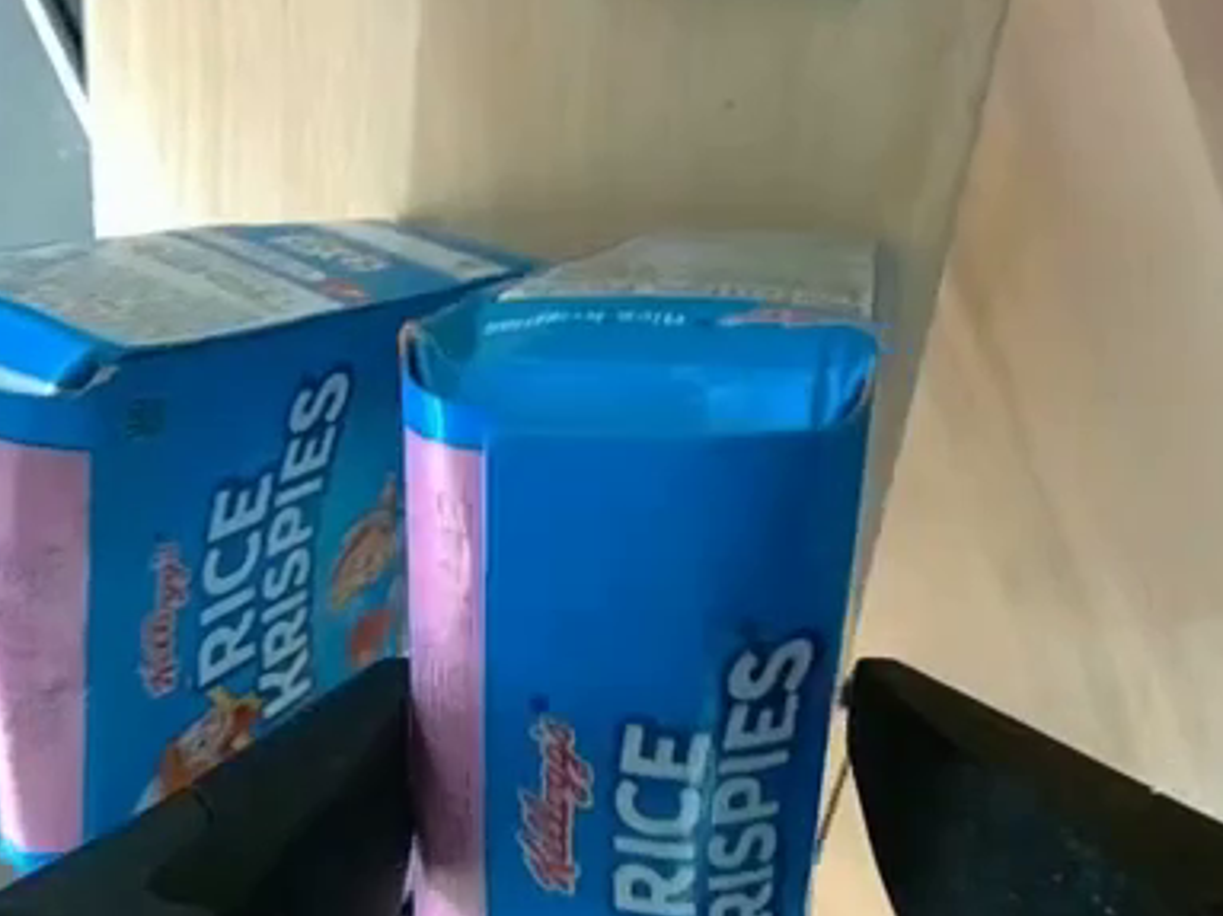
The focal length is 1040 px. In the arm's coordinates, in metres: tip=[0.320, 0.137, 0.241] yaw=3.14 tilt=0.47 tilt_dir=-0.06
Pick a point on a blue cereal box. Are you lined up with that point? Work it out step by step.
Blue cereal box: pixel (643, 700)
Spot straight below the gripper: (651, 709)
Offset right in the image ≈ 0.008 m
Offset up in the image ≈ 0.014 m
Image right, in the arm's axes = (cos(yaw), sin(yaw)) = (cos(3.14), sin(3.14)) = (-1.000, 0.002)
Image up, in the arm's axes = (-sin(yaw), cos(yaw)) = (-0.002, -1.000)
Move = offset right × image right + offset up × image up = 0.008 × (-1.000, 0.002) + 0.014 × (-0.002, -1.000) = (-0.008, -0.014) m
Target = tip + move = (0.320, 0.137) + (-0.008, -0.014) = (0.312, 0.123) m
Distance to move = √((-0.008)² + (-0.014)²) = 0.016 m
Lined up (within 0.02 m)? 0.016 < 0.02, so yes
